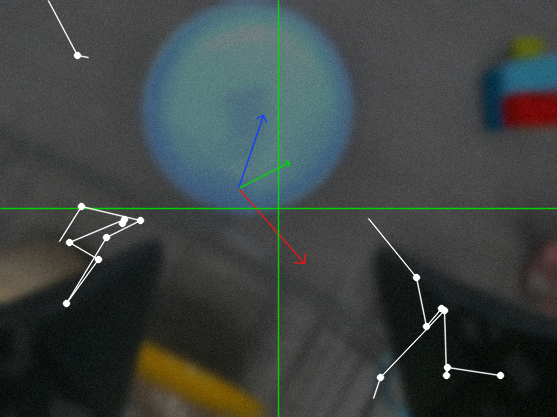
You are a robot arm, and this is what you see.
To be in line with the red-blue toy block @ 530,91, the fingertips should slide 25.5 cm to the right.
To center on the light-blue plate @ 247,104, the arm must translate left.
